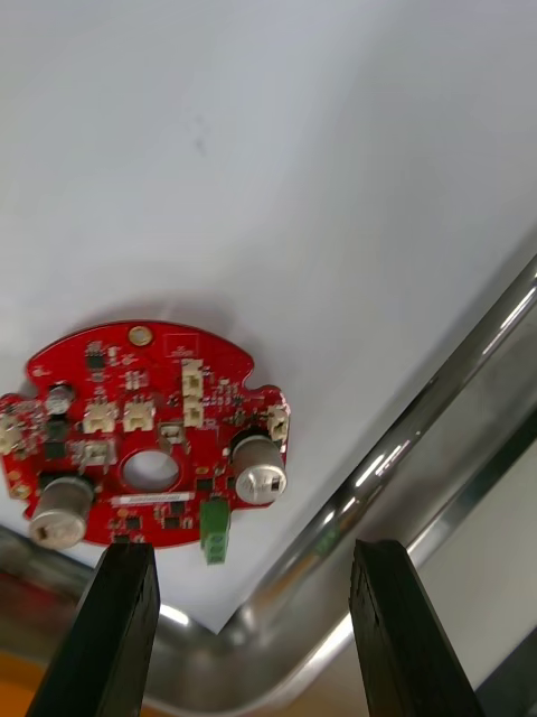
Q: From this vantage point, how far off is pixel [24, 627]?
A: around 143 millimetres
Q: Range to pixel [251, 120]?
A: around 127 millimetres
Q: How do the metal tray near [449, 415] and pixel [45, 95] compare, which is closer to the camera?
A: pixel [45, 95]
